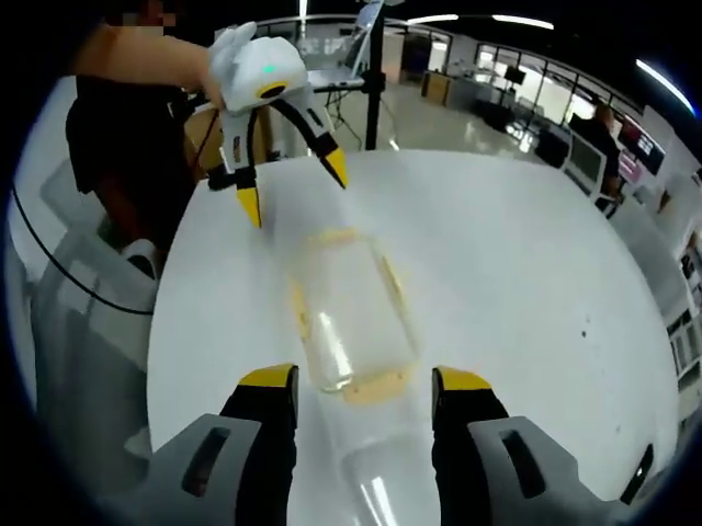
Q: what is distance between point [274, 129] and the container at [351, 318]
Roughly is fine. Write numbers in words.
A: two hundred fifteen centimetres
Q: depth from camera for the container at [351, 318]
Roughly is fine. Write numbers in words.
A: twenty-three centimetres
Q: If I drew a straight line from point [507, 104] to point [333, 341], how long would it be? Roughly is fine. Write numbers in words.
A: five hundred thirty-four centimetres
Q: Quick one: depth of point [534, 299]? Roughly is fine. Write numbers in words.
A: twenty-five centimetres
Q: Say how far point [534, 299] is from point [351, 279]. Roughly is fine. Write numbers in words.
A: twenty-five centimetres
Q: How far is point [516, 149] from me, looking through this camera? Roughly is fine. Write numbers in words.
A: two hundred seventy-seven centimetres
Q: I'm trying to tell which is farther from the camera, point [218, 332] or point [507, 104].
A: point [507, 104]
